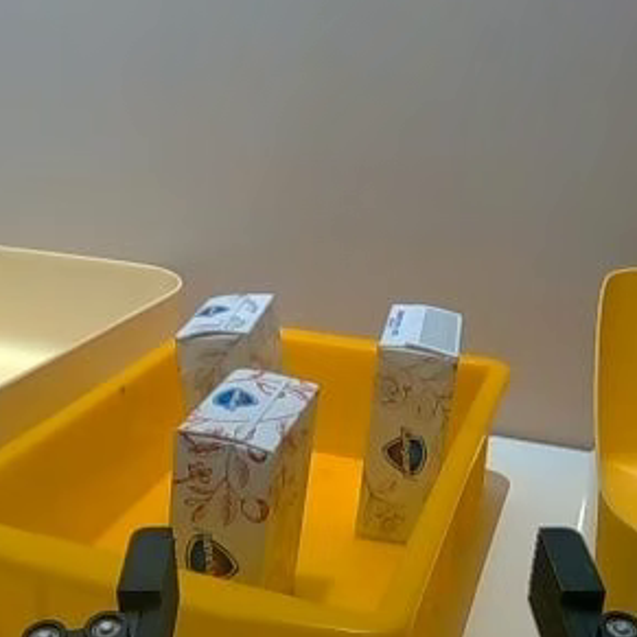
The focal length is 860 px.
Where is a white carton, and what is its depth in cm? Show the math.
Pixel: (419, 349)
Edge pixels: (394, 541), (424, 307)
Size in pixels = sqrt((424 - 394)^2 + (541 - 307)^2) = 236 px
Real size: about 11.1 cm
Depth = focal length * real size / size in pixels = 860 * 11.1 / 236 = 40.4 cm
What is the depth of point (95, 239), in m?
0.59
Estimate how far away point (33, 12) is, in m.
0.55
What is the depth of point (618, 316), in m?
0.45
